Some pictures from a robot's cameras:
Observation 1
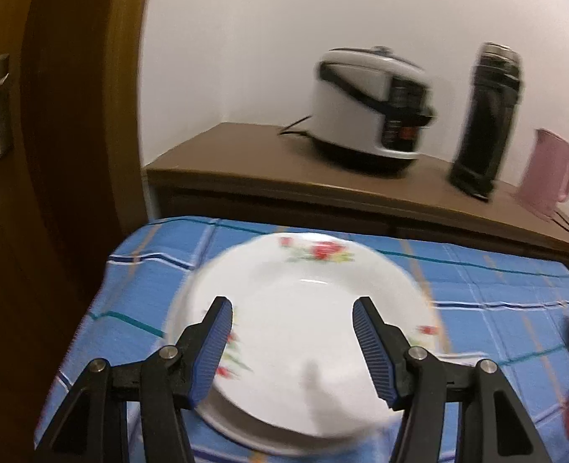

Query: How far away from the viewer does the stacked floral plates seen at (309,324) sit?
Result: From the look of it, the stacked floral plates seen at (309,324) are 0.198 meters from the camera.
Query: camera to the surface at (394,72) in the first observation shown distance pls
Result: From the lens, the surface at (394,72) in the first observation shown is about 0.296 meters away.
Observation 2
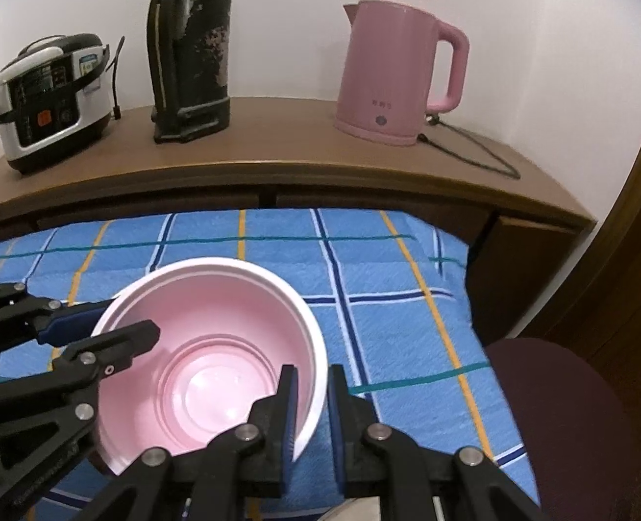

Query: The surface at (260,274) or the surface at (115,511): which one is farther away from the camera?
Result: For the surface at (260,274) versus the surface at (115,511), the deeper object is the surface at (260,274).
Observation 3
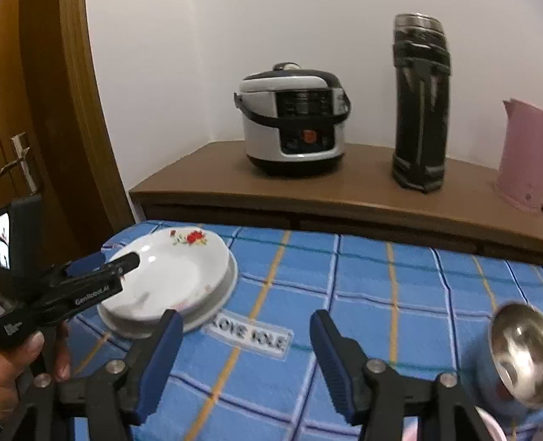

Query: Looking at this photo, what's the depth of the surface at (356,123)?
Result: Along the camera's viewing axis, the surface at (356,123) is 0.702 meters out.
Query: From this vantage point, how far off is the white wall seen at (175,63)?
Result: The white wall seen at (175,63) has a depth from the camera of 0.613 meters.
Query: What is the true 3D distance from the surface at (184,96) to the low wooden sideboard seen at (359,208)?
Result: A string stretched from the surface at (184,96) to the low wooden sideboard seen at (359,208) would measure 0.595 meters.
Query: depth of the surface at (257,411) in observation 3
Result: The surface at (257,411) in observation 3 is at a depth of 0.180 meters.
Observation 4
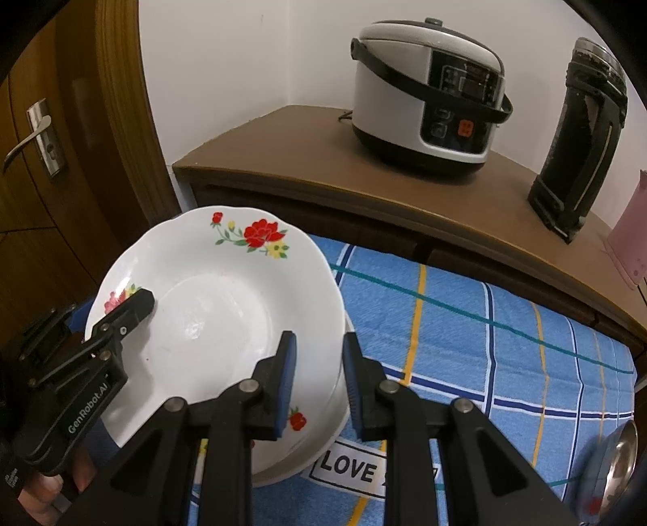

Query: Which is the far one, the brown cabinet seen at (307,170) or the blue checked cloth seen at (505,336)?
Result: Between the brown cabinet seen at (307,170) and the blue checked cloth seen at (505,336), the greater distance from the camera belongs to the brown cabinet.
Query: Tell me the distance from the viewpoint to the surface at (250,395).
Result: Seen from the camera, the surface at (250,395) lies at a depth of 0.072 meters.
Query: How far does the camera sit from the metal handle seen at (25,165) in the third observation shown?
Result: Along the camera's viewing axis, the metal handle seen at (25,165) in the third observation shown is 0.404 meters out.
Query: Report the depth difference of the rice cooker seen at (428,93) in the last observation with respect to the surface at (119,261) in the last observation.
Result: The range offset of the rice cooker seen at (428,93) in the last observation beyond the surface at (119,261) in the last observation is 0.045 meters.
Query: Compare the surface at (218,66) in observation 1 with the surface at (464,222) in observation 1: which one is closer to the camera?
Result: In the comparison between the surface at (218,66) in observation 1 and the surface at (464,222) in observation 1, the closer to the camera is the surface at (464,222) in observation 1.
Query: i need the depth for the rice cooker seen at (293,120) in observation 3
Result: The range from the camera to the rice cooker seen at (293,120) in observation 3 is 0.432 meters.
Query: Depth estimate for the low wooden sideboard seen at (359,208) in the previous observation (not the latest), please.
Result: The distance between the lens and the low wooden sideboard seen at (359,208) in the previous observation (not the latest) is 0.399 meters.
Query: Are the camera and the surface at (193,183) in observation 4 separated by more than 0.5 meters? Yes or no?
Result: no
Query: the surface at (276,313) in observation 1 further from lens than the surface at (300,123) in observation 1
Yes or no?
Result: no
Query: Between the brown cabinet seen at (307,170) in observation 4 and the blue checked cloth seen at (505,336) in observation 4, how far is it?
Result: The blue checked cloth seen at (505,336) in observation 4 and the brown cabinet seen at (307,170) in observation 4 are 0.285 meters apart.
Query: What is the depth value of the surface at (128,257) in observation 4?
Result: The surface at (128,257) in observation 4 lies at roughly 0.145 meters from the camera.
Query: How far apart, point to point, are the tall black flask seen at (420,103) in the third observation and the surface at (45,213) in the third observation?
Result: The segment joining the tall black flask seen at (420,103) in the third observation and the surface at (45,213) in the third observation has a length of 0.832 meters.
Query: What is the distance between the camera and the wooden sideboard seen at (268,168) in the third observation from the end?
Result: Looking through the camera, the wooden sideboard seen at (268,168) in the third observation from the end is about 0.323 meters away.
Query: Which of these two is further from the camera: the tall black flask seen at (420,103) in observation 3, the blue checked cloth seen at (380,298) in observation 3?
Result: Of the tall black flask seen at (420,103) in observation 3 and the blue checked cloth seen at (380,298) in observation 3, the one sitting further away is the tall black flask.
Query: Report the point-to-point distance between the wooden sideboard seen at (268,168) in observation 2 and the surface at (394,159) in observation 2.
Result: In the real scene, the wooden sideboard seen at (268,168) in observation 2 and the surface at (394,159) in observation 2 are separated by 0.172 meters, point to point.
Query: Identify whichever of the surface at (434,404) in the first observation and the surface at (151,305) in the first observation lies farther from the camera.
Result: Between the surface at (151,305) in the first observation and the surface at (434,404) in the first observation, the one that lies farther from the camera is the surface at (151,305) in the first observation.
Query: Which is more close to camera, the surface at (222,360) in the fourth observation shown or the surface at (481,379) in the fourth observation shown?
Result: Measured from the camera, the closer of the surface at (222,360) in the fourth observation shown and the surface at (481,379) in the fourth observation shown is the surface at (222,360) in the fourth observation shown.
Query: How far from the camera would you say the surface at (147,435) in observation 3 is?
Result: The camera is separated from the surface at (147,435) in observation 3 by 0.150 meters.
